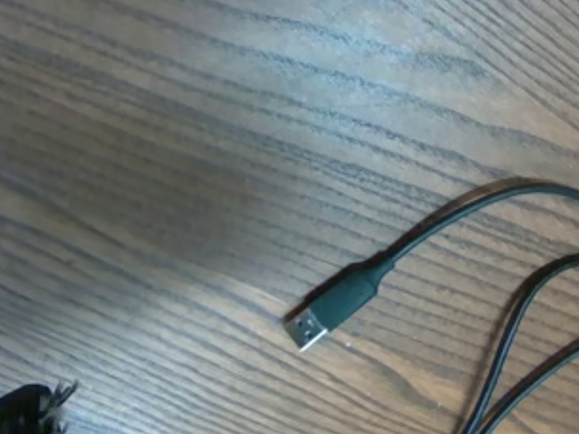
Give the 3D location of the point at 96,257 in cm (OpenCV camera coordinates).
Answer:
(-6.7, 1.4, 22.9)

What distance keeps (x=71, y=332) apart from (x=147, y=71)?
0.098m

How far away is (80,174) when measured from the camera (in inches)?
8.70

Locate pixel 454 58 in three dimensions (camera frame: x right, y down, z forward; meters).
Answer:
(0.063, -0.061, 0.231)

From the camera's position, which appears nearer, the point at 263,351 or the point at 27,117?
the point at 27,117

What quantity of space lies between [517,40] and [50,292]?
19.7 centimetres

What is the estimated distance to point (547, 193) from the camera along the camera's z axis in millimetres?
252

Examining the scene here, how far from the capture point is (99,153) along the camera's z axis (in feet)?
0.722

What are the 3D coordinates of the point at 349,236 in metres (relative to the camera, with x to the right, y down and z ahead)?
(0.024, 0.008, 0.243)

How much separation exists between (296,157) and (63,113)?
79 millimetres

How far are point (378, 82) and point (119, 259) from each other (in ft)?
0.374

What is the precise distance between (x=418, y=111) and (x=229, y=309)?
0.105 meters

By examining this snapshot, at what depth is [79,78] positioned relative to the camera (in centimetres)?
21.3

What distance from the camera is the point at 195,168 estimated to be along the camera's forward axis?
0.743 ft

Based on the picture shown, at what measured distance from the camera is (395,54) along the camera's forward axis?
22.7 cm

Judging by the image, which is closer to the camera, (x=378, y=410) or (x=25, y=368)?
(x=25, y=368)

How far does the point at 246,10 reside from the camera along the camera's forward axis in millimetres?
215

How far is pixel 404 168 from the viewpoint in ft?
0.784

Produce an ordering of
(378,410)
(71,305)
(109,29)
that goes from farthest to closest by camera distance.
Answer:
(378,410), (71,305), (109,29)

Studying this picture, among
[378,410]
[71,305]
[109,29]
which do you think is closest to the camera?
[109,29]

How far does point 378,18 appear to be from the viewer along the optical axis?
222 mm

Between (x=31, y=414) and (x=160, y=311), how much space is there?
146 millimetres

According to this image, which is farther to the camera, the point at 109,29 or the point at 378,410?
the point at 378,410
